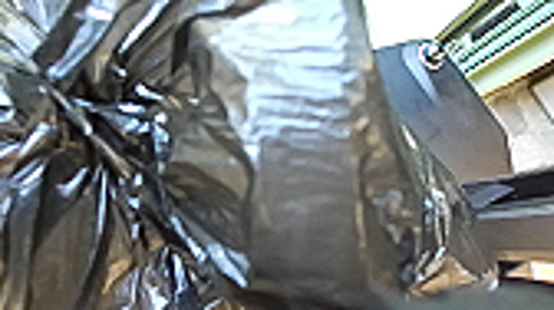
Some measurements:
Which is closest to the camera between point (489, 67) and point (492, 219)?
Answer: point (492, 219)
Find the distance between point (509, 51) and the camera. Report lengths in cm. Just the number.
Answer: 81.6
What's the range from the camera to point (549, 24)? Report lengths in cm. Just the number.
Answer: 71.8
Which of point (443, 93) and point (532, 37) is at the greater distance from the camera?
Answer: point (532, 37)
